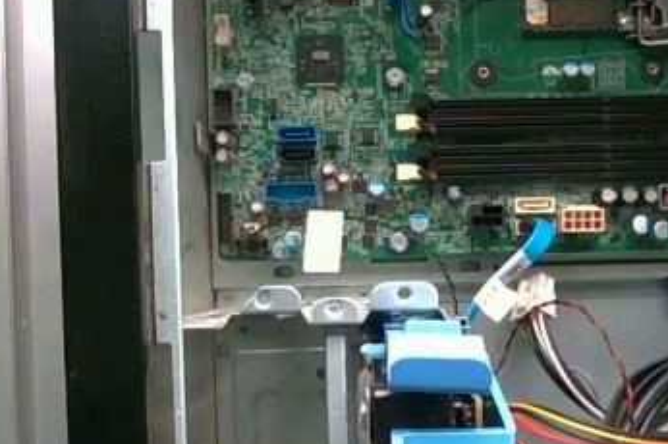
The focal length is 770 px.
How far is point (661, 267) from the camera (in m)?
0.35
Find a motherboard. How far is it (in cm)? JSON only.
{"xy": [487, 27], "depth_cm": 33.8}
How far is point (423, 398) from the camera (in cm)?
12.9
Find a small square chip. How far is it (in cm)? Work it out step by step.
Position in the image: (321, 53)
Opposite edges: (320, 35), (320, 85)
Size in the image = 85 − 35 = 50 px
Actual size ≈ 2.2 cm
Depth = focal length × actual size / size in the image = 770 × 2.2 / 50 = 33.9 cm
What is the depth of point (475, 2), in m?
0.34
